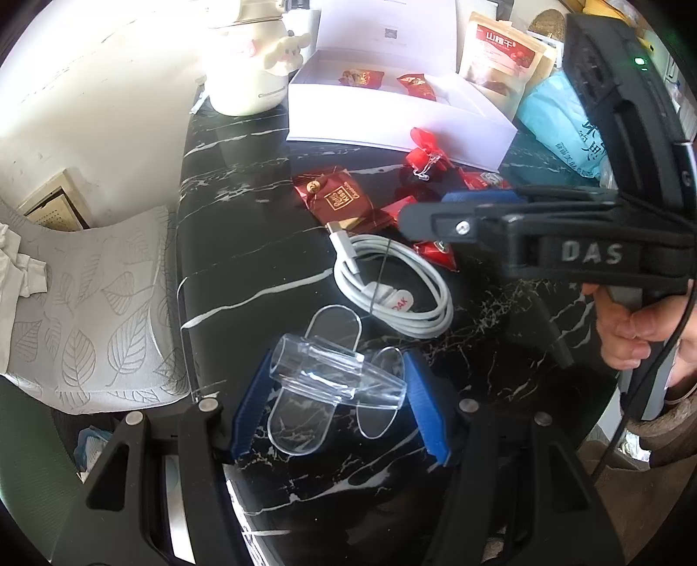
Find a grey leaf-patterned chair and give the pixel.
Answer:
(87, 314)

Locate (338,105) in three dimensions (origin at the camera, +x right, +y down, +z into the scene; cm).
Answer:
(-0.1, -14.7, 19.2)

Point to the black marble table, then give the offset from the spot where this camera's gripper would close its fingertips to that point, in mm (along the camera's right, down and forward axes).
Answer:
(244, 243), offset (-59, -57, 28)

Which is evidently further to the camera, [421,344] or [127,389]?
[127,389]

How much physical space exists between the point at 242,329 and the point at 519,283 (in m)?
0.183

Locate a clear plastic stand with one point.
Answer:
[335,374]

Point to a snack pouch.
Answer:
(500, 57)

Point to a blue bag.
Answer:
[562, 117]

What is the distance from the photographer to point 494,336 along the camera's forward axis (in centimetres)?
13.8

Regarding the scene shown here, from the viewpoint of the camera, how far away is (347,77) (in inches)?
11.21

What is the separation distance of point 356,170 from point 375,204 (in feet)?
0.139

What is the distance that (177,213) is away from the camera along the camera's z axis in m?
0.177

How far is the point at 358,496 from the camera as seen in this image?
9.1 centimetres

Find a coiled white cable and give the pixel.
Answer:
(392, 278)

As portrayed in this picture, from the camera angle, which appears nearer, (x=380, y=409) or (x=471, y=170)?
(x=380, y=409)

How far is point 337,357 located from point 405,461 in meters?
0.062

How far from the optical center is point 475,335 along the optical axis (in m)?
0.138

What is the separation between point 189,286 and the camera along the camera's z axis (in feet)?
0.465

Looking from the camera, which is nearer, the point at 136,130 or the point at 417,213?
the point at 417,213

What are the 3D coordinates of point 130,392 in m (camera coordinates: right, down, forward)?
(-0.368, 0.198, 0.334)

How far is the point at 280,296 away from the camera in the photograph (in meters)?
0.142

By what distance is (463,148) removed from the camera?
0.217 metres

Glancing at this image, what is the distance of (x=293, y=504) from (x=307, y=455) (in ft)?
0.088
